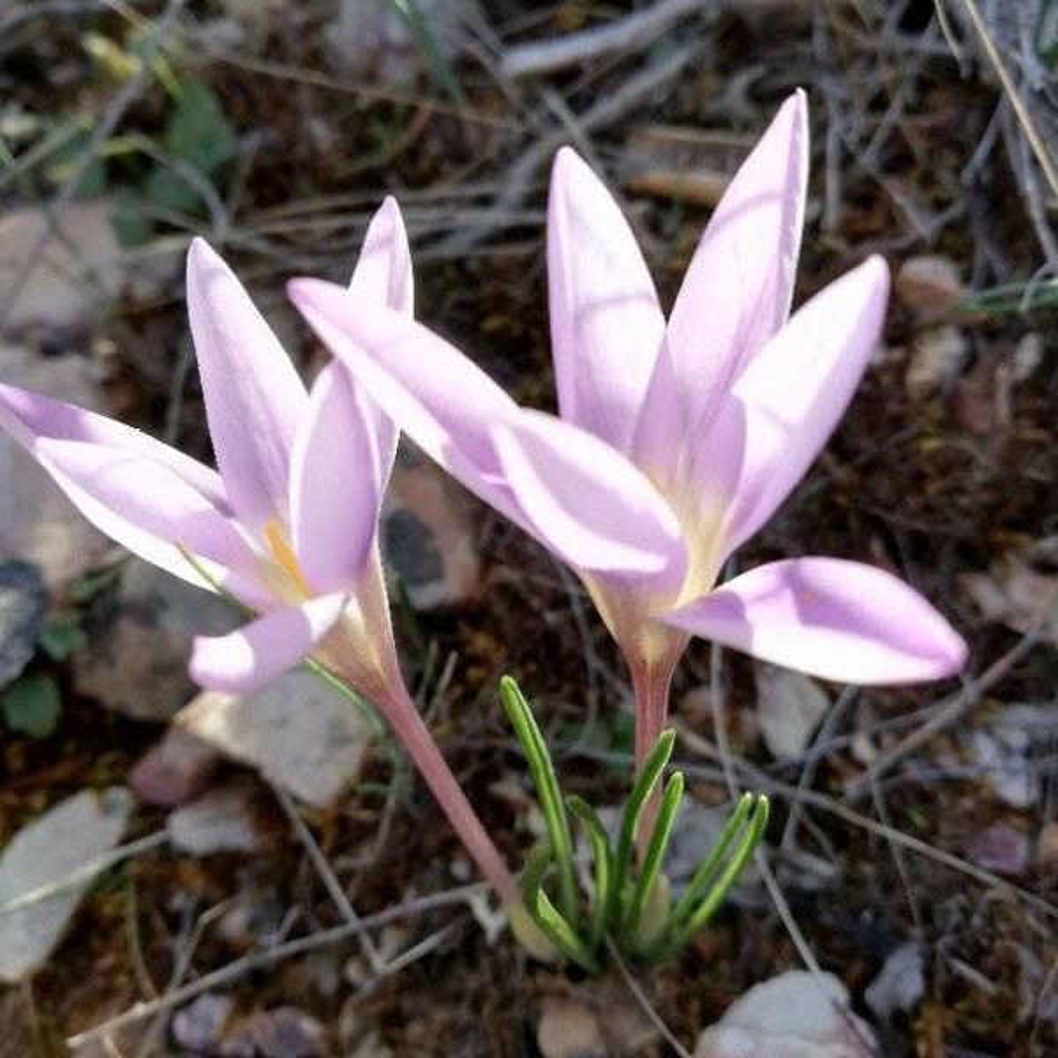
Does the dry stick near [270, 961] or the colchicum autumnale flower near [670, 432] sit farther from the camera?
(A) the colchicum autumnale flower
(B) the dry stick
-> (B)
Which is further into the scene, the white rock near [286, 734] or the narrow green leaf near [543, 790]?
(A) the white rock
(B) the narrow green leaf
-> (A)
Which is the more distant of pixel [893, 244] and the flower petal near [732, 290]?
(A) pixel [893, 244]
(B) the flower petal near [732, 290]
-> (A)
